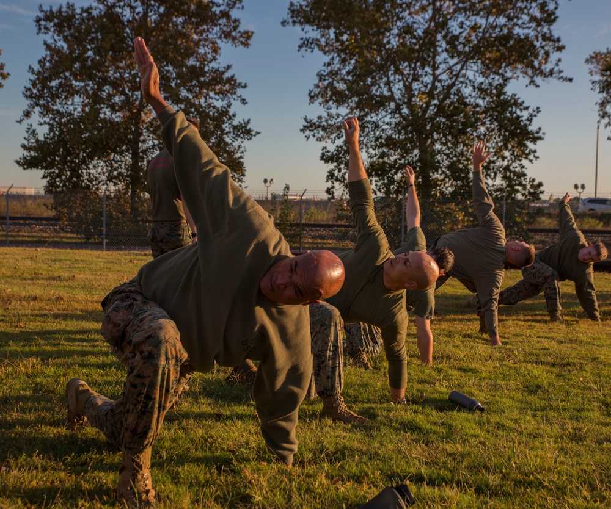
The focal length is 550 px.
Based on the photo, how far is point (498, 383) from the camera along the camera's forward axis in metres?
5.55

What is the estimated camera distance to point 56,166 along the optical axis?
74.3ft

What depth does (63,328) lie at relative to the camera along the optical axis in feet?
22.7

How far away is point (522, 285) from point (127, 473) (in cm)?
846

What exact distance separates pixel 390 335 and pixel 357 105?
60.4 feet

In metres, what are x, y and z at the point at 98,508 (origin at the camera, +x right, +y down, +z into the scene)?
(-1.03, 1.27, 2.73)

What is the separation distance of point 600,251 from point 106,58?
2001 centimetres

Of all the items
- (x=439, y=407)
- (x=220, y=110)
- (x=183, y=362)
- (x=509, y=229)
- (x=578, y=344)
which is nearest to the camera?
(x=183, y=362)

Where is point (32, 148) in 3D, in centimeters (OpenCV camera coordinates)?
(-1120, -435, 2245)

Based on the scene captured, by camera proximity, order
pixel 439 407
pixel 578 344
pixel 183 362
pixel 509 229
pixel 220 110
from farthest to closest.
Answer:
pixel 220 110, pixel 509 229, pixel 578 344, pixel 439 407, pixel 183 362

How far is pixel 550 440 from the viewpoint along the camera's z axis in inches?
158

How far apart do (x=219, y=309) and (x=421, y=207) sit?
17199mm

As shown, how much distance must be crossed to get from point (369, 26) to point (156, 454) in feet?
66.6

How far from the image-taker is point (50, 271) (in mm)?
11961

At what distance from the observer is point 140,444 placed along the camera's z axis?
2.76m

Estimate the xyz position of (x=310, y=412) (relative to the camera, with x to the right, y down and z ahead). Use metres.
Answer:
(0.04, 1.29, 4.46)

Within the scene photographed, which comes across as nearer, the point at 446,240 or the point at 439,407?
the point at 439,407

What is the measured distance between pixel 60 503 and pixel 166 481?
0.56 m

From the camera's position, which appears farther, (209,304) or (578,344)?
(578,344)

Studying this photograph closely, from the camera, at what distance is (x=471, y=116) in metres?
20.2

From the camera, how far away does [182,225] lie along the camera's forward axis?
251 inches

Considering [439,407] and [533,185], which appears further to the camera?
[533,185]

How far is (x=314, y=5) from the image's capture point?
21.0 meters
